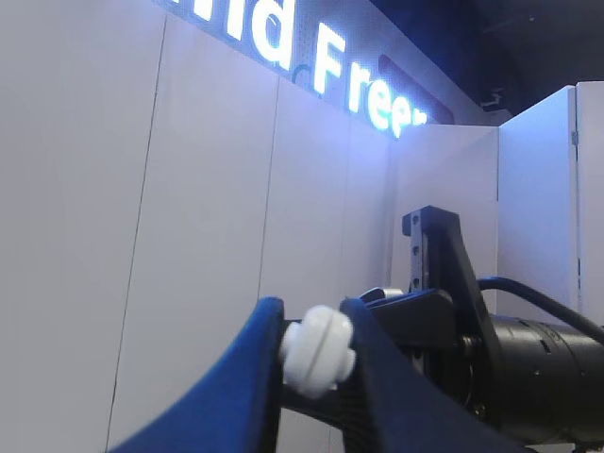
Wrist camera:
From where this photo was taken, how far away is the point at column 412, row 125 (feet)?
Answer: 6.6
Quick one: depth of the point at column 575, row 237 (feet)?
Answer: 4.9
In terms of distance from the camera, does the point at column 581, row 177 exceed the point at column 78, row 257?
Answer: yes
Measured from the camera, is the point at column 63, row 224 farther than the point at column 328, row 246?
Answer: no
